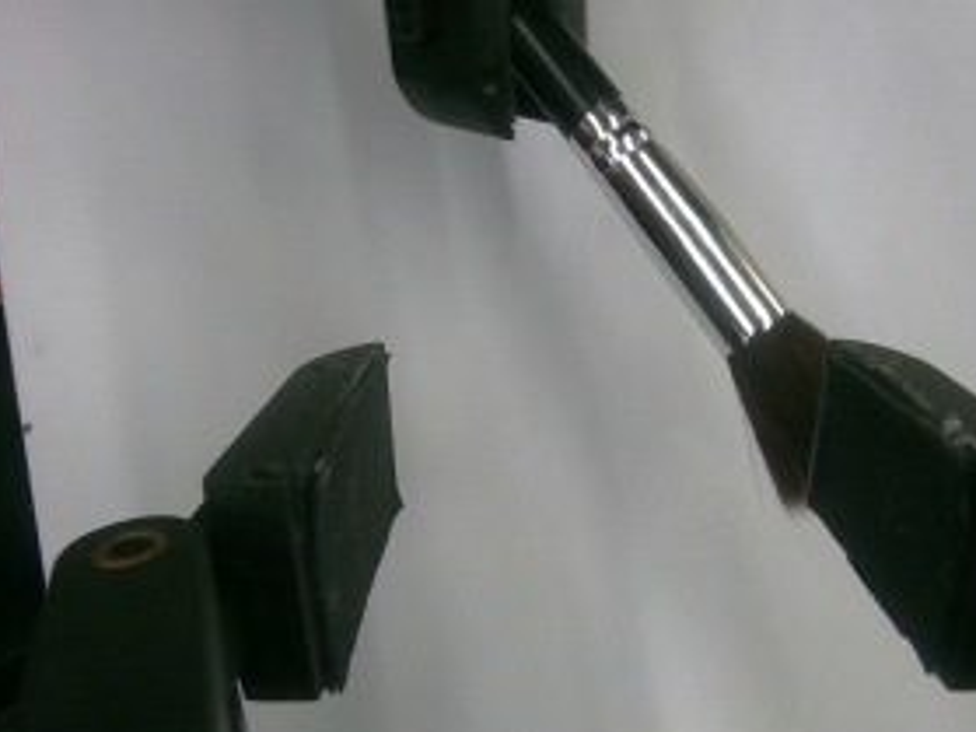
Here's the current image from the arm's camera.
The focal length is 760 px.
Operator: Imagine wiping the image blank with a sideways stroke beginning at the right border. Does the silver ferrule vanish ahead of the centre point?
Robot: yes
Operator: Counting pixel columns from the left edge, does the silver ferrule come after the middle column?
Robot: yes
